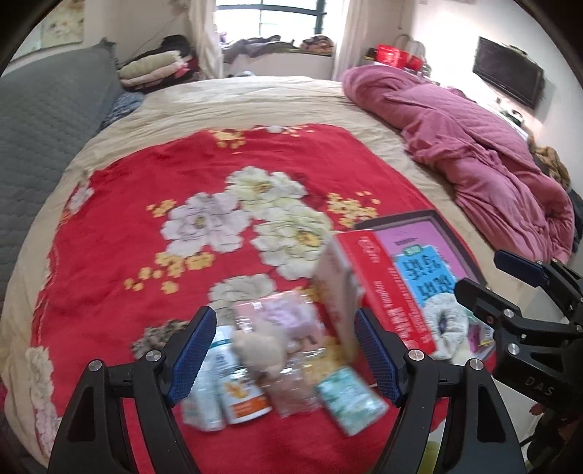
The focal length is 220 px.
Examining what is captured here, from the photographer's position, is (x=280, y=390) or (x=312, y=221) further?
(x=312, y=221)

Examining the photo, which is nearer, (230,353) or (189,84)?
(230,353)

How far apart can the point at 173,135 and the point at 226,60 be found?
221.2cm

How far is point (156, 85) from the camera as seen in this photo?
1122mm

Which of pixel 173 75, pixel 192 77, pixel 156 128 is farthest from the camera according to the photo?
pixel 192 77

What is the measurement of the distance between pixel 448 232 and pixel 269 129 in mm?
533

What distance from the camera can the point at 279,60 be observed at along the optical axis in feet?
6.644

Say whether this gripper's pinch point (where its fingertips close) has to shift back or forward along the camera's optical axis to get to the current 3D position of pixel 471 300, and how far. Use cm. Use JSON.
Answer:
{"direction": "back", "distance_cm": 2.5}

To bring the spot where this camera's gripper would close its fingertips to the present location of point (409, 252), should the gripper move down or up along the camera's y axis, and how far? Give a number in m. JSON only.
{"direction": "up", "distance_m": 0.030}

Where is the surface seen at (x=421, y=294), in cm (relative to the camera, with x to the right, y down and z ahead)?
(21.5, 7.3, 31.2)

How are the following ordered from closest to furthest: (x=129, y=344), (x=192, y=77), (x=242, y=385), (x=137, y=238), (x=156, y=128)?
(x=242, y=385) < (x=129, y=344) < (x=137, y=238) < (x=156, y=128) < (x=192, y=77)

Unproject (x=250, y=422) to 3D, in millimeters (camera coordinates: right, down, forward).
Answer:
(-41, 193, 194)

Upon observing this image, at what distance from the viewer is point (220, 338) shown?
0.730 ft

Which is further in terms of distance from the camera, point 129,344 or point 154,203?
point 154,203

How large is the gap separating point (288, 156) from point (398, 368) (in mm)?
535

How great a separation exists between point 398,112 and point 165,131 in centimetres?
89.3

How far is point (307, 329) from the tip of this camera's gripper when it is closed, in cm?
11.5

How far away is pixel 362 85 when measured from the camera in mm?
782

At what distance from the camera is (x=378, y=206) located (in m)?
0.436

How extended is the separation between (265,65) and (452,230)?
2806mm

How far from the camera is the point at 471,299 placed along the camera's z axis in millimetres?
106

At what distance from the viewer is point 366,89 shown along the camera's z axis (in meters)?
0.789

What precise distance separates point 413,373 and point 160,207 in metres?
0.462

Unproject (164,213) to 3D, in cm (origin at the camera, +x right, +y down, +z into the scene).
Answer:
(-23.7, -6.9, 38.4)

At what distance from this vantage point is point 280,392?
0.200 metres

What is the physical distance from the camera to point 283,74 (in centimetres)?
218.7

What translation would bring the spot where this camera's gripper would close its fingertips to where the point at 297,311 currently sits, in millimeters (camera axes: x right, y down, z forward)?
(11, 33, 109)
